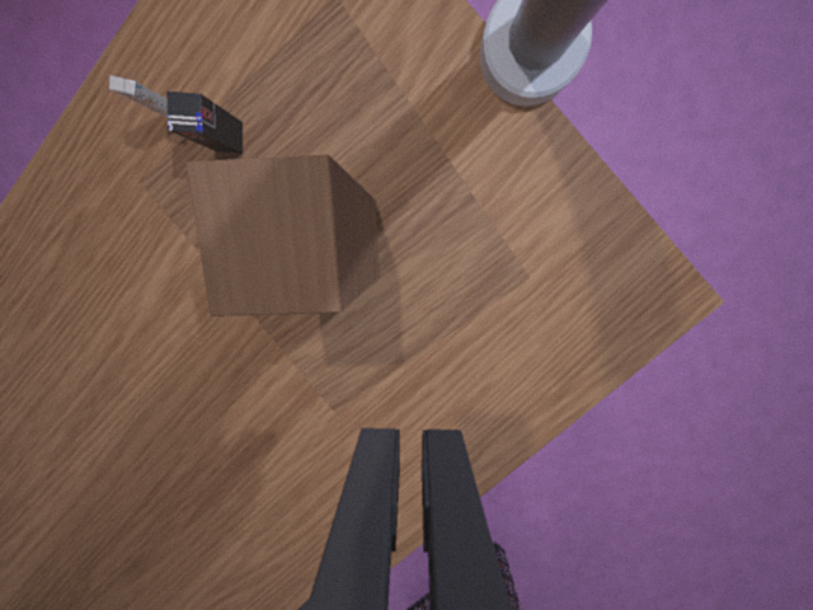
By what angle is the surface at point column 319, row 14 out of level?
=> 7°
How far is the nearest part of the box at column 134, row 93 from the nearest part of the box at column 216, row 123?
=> 2.4 centimetres
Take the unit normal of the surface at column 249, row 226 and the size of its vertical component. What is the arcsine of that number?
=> 90°
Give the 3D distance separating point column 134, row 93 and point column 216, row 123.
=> 5.7 centimetres
